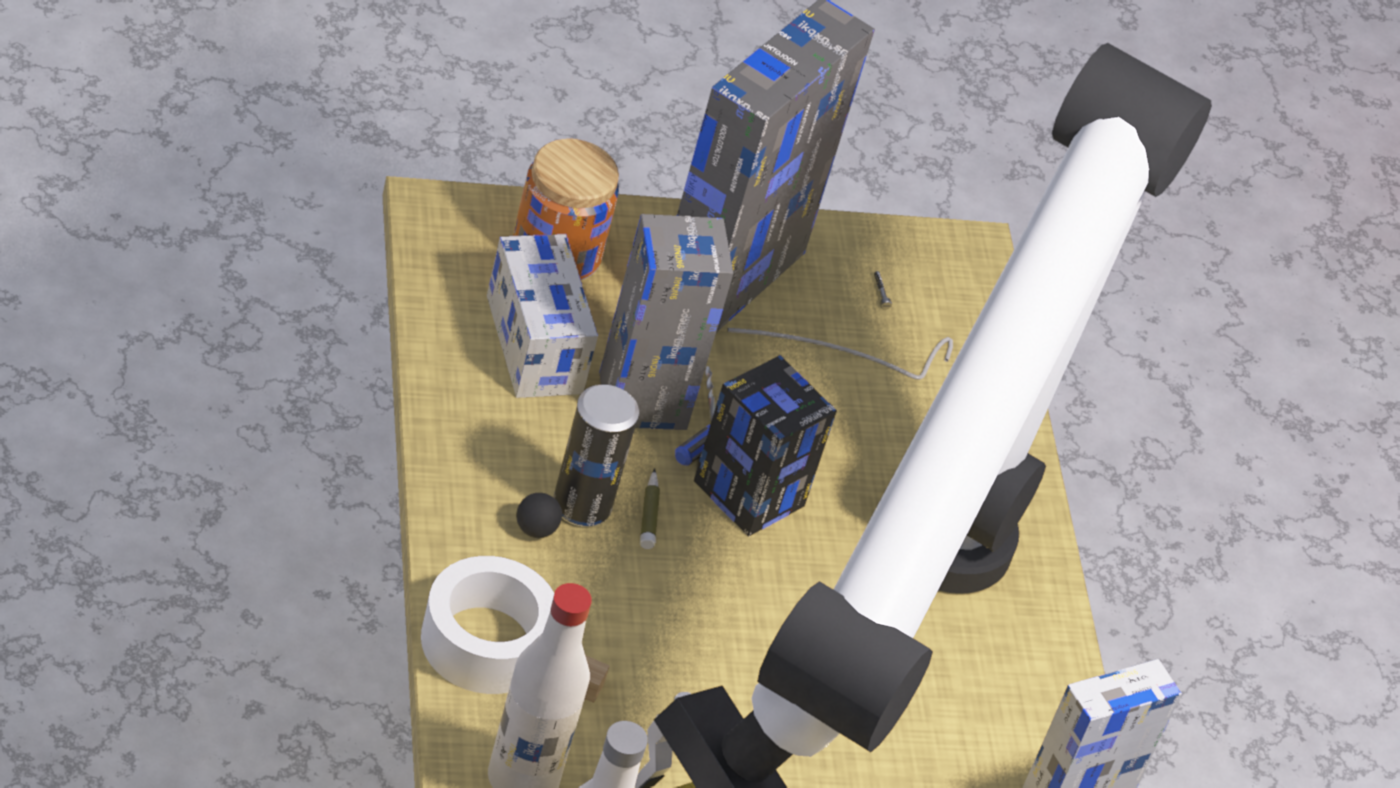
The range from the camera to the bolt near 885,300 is 3.47 meters.
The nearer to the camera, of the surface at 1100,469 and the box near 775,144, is the box near 775,144.
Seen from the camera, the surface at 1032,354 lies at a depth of 2.84 meters.
